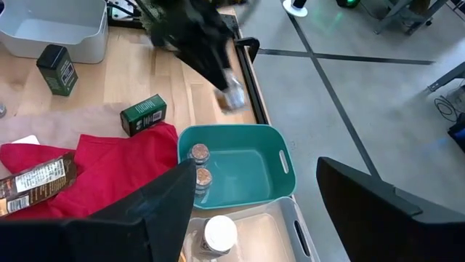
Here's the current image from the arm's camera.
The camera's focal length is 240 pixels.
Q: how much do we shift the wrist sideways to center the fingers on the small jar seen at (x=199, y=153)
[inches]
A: Left: 2.8 inches.
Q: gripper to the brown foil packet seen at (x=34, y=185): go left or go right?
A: Left.
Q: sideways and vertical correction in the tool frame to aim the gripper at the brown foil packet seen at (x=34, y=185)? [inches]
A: Left: 12.5 inches and down: 5.9 inches.
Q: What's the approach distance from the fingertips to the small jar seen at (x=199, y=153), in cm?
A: About 29.2 centimeters.
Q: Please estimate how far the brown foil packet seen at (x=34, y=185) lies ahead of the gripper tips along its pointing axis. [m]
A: About 0.213 meters.
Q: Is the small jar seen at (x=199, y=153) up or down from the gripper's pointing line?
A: Down.
